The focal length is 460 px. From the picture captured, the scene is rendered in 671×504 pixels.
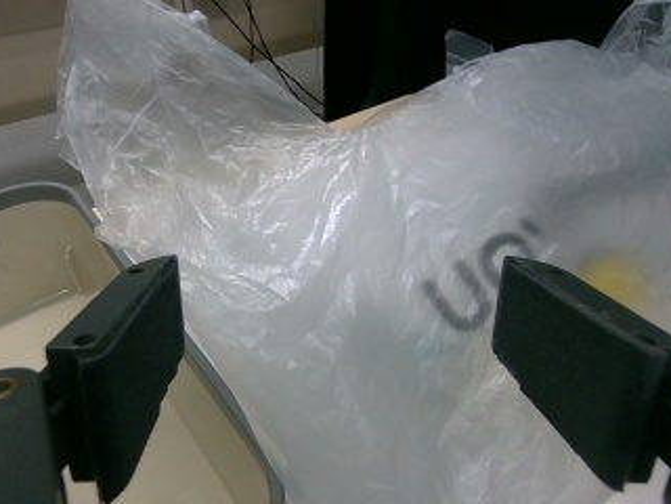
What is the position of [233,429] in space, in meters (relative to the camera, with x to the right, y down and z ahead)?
(-0.037, 0.065, 0.164)

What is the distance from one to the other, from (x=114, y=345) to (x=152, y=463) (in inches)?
7.83

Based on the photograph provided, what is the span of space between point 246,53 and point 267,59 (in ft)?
0.25

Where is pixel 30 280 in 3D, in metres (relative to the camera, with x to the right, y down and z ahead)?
(-0.208, 0.019, 0.294)

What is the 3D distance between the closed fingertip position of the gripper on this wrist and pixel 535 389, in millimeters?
48

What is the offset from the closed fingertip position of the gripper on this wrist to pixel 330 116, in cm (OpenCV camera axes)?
(-2.2, -48.1, 148.4)

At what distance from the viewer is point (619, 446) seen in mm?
72

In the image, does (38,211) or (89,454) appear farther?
(38,211)

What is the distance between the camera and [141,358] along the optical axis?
7.6 cm

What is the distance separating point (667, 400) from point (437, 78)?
1.57m

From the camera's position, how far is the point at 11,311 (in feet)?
0.97

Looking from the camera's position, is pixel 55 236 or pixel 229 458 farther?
pixel 55 236

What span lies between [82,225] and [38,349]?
8.5cm

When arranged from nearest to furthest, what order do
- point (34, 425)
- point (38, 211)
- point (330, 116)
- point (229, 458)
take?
point (34, 425)
point (229, 458)
point (38, 211)
point (330, 116)

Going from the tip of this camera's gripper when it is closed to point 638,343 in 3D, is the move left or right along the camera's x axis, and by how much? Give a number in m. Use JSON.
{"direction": "right", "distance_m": 0.042}

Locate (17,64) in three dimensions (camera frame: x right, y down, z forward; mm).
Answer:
(-901, -533, 1218)

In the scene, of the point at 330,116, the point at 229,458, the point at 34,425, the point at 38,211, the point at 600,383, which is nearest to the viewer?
the point at 34,425

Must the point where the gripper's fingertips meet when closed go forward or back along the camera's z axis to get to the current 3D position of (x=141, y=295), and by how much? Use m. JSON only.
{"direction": "back", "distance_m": 0.033}

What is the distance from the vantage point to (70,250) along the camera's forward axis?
0.29m

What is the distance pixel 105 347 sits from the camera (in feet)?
0.21

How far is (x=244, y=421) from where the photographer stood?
15.8 cm

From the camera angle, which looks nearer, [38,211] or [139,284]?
[139,284]

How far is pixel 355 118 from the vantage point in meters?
0.58

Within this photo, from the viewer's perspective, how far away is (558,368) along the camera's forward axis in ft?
0.28

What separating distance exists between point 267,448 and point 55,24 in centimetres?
149.9

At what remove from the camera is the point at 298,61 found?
1.75 metres

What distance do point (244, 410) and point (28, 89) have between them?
1.51 meters
